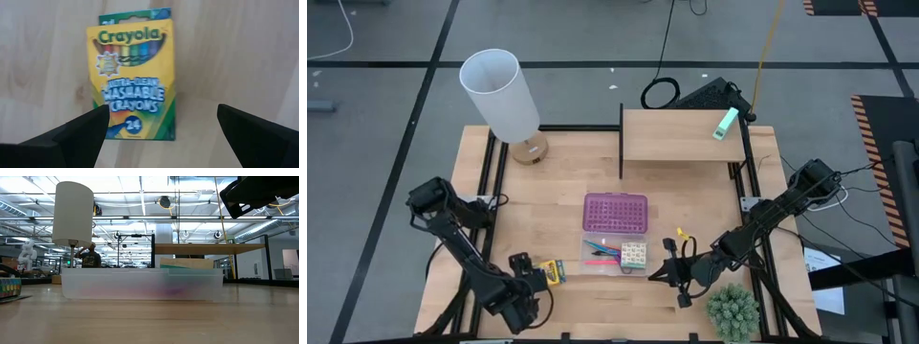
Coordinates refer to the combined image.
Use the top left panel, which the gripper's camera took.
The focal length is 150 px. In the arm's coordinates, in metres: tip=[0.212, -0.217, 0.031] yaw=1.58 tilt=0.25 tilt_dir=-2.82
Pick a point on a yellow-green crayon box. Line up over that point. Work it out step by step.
Yellow-green crayon box: pixel (133, 80)
Going straight down, the gripper lands at: (164, 106)
Error right in the picture ≈ -0.026 m
Error up in the picture ≈ 0.022 m
Picture right, in the arm's axes = (cos(yaw), sin(yaw)) = (cos(1.58), sin(1.58)) = (-0.009, 1.000)
Picture up, in the arm's axes = (-sin(yaw), cos(yaw)) = (-1.000, -0.009)
Move = error right * picture right + error up * picture up = -0.026 * (-0.009, 1.000) + 0.022 * (-1.000, -0.009) = (-0.022, -0.026) m
Goal = tip + move = (0.212, -0.217) + (-0.022, -0.026) = (0.190, -0.243) m
Length of the move = sqrt((-0.022)^2 + (-0.026)^2) = 0.034 m
Lined up before moving (within 0.02 m)? 0.034 >= 0.02, so no
